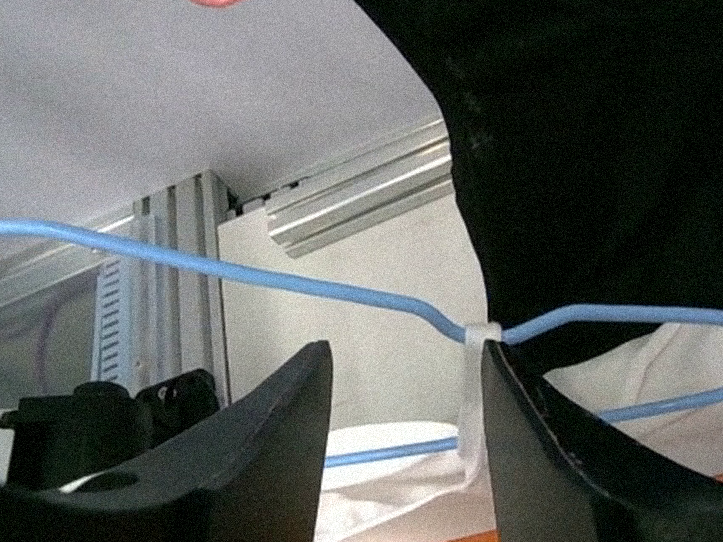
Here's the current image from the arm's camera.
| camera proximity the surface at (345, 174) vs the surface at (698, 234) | the surface at (698, 234) |
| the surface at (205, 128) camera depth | 606 millimetres |
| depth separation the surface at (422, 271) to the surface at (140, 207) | 160 millimetres |
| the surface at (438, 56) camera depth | 279 millimetres |
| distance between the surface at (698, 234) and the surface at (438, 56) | 195 millimetres |
